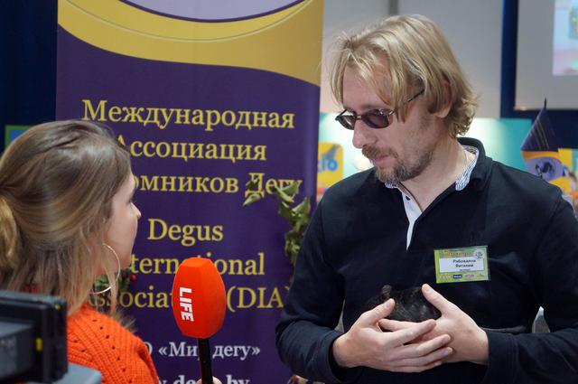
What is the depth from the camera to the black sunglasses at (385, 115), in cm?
156.3
